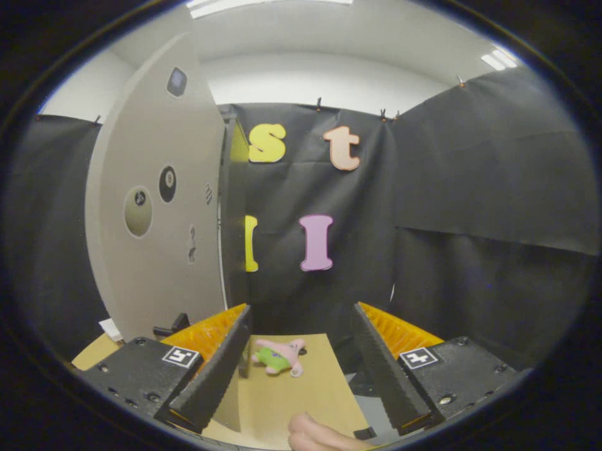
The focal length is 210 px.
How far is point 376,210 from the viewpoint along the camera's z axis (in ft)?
3.032

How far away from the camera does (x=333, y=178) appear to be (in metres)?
0.928

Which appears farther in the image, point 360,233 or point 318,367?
point 360,233

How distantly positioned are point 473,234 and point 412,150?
0.491 meters

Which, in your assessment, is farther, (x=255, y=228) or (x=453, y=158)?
(x=255, y=228)

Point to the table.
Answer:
(300, 394)

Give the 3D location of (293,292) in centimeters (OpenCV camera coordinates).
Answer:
(-3.8, 37.4, 95.7)

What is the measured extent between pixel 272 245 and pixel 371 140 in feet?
2.491

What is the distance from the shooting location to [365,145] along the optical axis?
90.5 centimetres

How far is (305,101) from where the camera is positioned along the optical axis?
888 millimetres

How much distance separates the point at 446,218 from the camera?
63.1cm

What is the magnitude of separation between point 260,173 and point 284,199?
17.8cm

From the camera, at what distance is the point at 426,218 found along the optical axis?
729 millimetres

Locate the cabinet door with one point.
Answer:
(156, 207)

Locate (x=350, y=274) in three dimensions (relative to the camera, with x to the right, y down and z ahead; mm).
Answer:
(244, 270, 956)

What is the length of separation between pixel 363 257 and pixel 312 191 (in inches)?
16.77

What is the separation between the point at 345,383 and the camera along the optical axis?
1.785 ft

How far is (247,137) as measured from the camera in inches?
35.15
